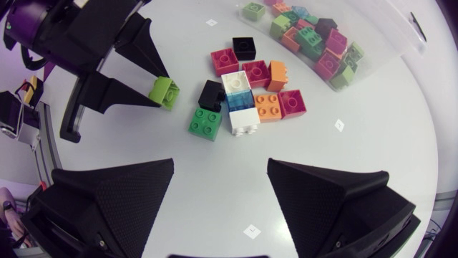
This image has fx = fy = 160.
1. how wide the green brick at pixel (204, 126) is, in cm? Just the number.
3.3
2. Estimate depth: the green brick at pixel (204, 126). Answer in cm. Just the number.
18.9
